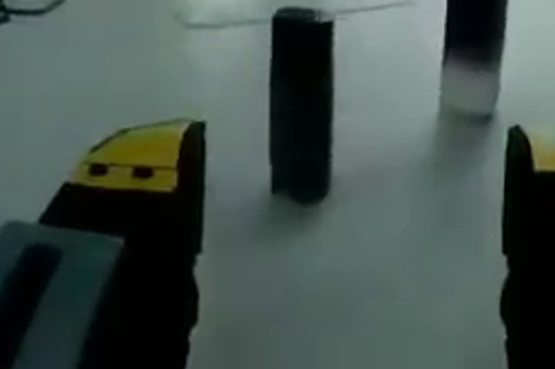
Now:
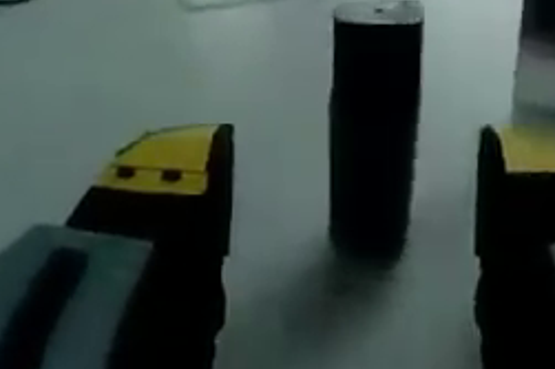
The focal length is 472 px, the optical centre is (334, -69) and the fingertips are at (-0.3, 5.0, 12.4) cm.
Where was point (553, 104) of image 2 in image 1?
[476, 109]
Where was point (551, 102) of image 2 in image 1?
[474, 107]
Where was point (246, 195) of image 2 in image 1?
[216, 193]
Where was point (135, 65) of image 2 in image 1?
[140, 70]
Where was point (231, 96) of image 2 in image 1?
[221, 107]
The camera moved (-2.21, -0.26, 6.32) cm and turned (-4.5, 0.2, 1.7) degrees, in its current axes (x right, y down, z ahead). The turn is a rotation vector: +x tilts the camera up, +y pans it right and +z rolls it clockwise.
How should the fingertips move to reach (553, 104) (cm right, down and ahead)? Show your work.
Same point in image 1: (476, 109)
Lens distortion: too large to triangulate
Depth by eye ≈ 20.8 cm
Right of the camera ≈ 11.1 cm
Down from the camera ≈ 8.8 cm
Offset = (right, down, depth) - fingertips = (11.1, 8.8, 20.8) - (-0.3, 5.0, 12.4) = (11.4, 3.8, 8.4) cm
Between the fingers? no
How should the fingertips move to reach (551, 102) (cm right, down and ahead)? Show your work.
Same point in image 1: (474, 107)
Lens distortion: too large to triangulate
Depth by eye ≈ 20.9 cm
Right of the camera ≈ 11.0 cm
Down from the camera ≈ 8.7 cm
Offset = (right, down, depth) - fingertips = (11.0, 8.7, 20.9) - (-0.3, 5.0, 12.4) = (11.3, 3.7, 8.5) cm
Between the fingers? no
